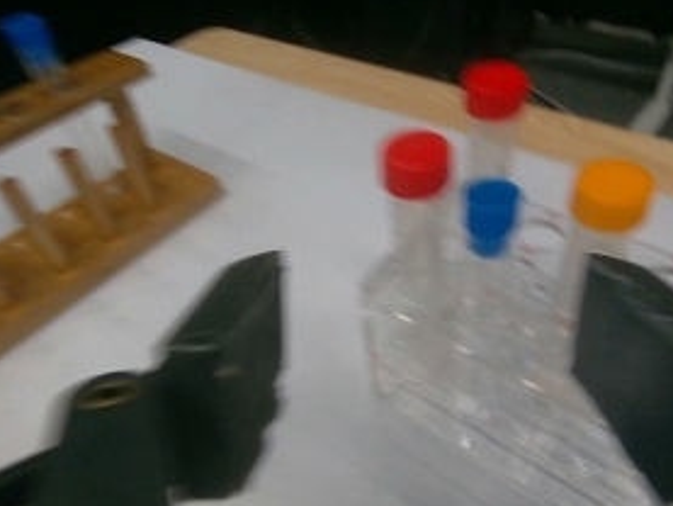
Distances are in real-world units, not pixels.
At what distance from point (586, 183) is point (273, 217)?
0.731ft

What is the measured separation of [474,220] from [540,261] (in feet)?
0.190

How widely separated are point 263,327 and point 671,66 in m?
1.680

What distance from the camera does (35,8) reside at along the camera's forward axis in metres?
0.984

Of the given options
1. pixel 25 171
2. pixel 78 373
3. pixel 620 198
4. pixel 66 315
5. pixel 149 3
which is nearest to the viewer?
pixel 620 198

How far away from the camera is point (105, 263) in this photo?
303mm

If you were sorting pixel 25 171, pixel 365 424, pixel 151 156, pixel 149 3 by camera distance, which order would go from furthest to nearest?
1. pixel 149 3
2. pixel 25 171
3. pixel 151 156
4. pixel 365 424

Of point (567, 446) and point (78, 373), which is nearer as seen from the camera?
point (567, 446)

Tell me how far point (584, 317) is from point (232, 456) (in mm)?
63

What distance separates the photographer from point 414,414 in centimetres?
22.4

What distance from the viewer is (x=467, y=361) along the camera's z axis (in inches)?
7.16

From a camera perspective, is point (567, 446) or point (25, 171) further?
point (25, 171)

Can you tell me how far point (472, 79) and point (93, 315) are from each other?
22.9 centimetres

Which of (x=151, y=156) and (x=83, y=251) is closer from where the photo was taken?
(x=83, y=251)

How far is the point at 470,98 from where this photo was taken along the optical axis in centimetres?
17.3

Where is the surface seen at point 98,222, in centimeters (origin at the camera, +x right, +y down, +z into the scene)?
(-13.0, -1.7, 30.1)

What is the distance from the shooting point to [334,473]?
0.693ft

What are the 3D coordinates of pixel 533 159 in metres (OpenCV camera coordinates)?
(0.134, -0.063, 0.349)

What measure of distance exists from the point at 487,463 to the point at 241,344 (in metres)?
0.167

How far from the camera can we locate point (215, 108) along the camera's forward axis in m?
0.446

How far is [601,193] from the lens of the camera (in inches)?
5.26

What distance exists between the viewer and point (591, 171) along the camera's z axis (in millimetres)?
139

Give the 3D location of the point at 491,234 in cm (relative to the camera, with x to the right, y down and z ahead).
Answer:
(4.4, -0.5, 14.5)
